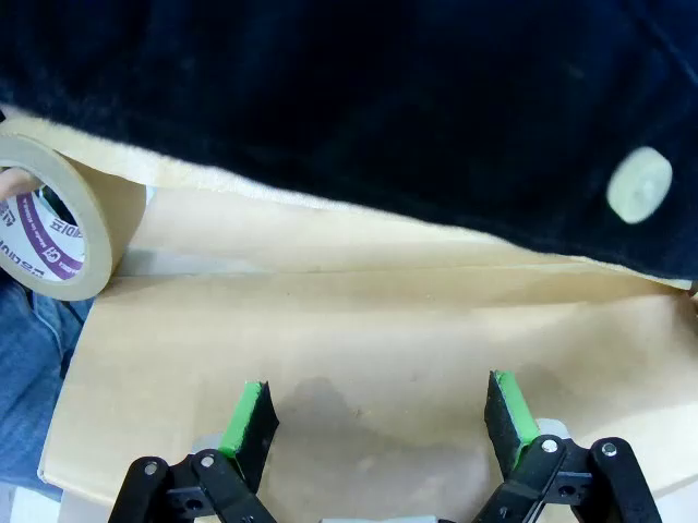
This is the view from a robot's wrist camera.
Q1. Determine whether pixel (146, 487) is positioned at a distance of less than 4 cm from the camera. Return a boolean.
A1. False

